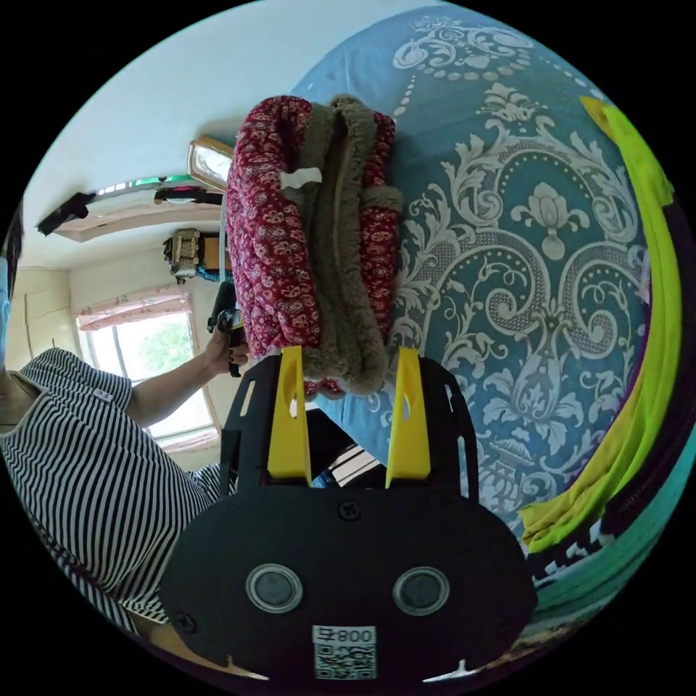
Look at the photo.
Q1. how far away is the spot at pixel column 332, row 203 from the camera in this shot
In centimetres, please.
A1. 15.7 cm, roughly.

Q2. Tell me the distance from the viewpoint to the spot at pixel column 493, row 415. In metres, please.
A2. Maybe 0.146 m.

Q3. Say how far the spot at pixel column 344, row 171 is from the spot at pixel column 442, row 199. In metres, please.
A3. Looks like 0.095 m.

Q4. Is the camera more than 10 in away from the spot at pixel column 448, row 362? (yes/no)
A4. no

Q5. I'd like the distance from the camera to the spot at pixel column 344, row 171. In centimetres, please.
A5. Around 14.5 cm.

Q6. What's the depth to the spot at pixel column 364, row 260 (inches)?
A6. Approximately 7.4 in.

